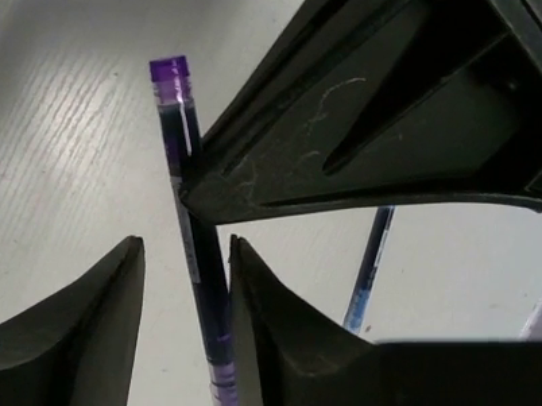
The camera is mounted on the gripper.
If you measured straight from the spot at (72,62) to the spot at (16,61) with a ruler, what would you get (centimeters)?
~2.7cm.
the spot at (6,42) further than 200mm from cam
Yes.
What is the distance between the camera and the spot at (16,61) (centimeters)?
~24.6cm.
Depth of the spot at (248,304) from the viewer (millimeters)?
~97mm.
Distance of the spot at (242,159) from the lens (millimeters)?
~123mm.
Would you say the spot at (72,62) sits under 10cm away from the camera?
No.
